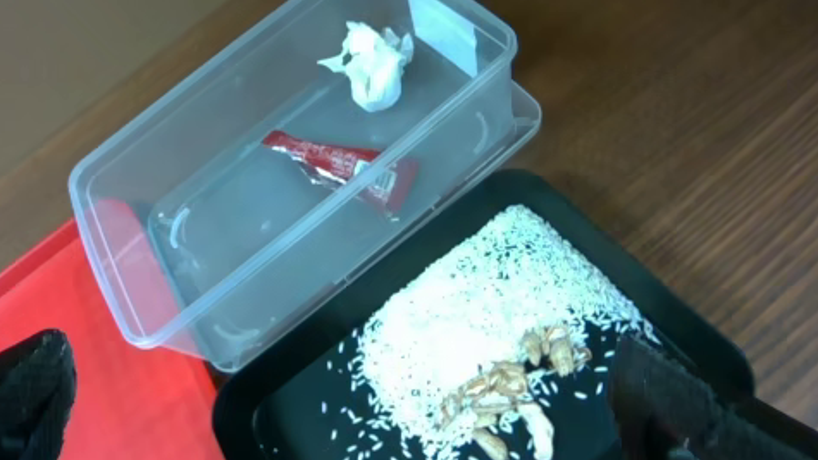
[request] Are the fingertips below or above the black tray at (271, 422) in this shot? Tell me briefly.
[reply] The fingertips appear above the black tray at (271, 422) in the shot.
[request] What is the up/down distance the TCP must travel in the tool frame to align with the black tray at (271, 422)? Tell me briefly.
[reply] Should be 25.4 cm down.
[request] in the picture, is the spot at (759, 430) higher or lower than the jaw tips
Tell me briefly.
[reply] In the picture, the spot at (759, 430) appears lower than the jaw tips.
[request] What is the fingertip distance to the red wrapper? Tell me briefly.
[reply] About 36.2 cm from the red wrapper.
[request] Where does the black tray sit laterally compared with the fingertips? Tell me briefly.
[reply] From here, 4.9 cm to the left.
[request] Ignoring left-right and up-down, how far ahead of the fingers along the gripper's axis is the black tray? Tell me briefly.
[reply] Around 19.7 cm to go.
